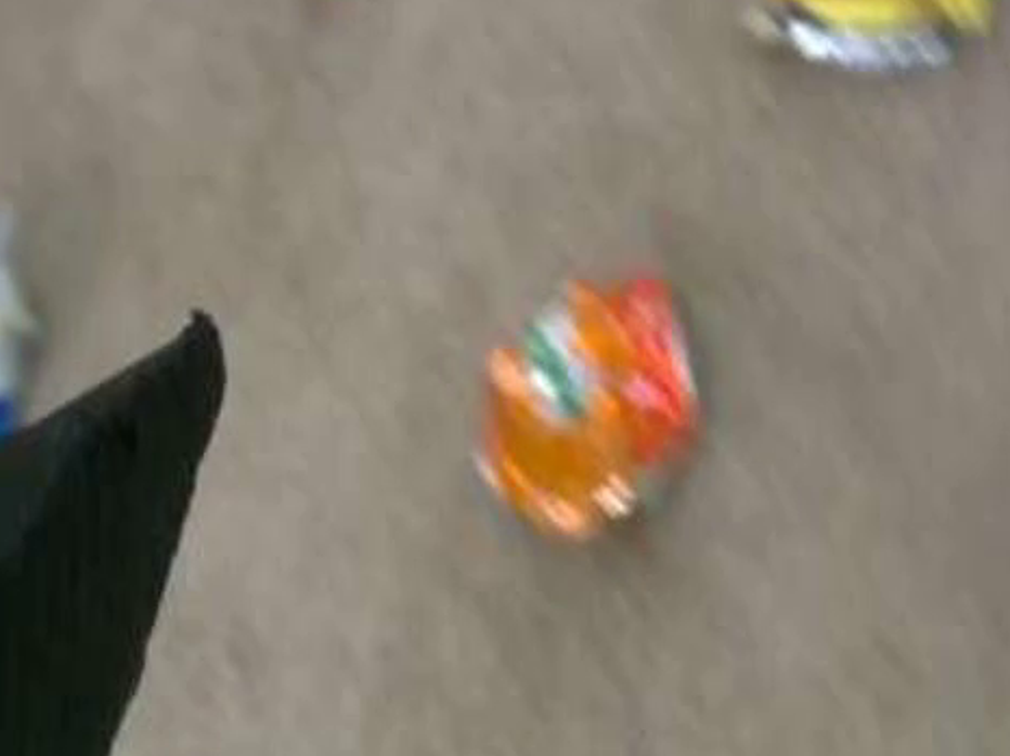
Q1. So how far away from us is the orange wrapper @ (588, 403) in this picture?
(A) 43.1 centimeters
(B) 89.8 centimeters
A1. (A) 43.1 centimeters

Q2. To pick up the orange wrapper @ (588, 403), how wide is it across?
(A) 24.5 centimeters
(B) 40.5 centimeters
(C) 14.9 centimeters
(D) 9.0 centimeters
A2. (D) 9.0 centimeters

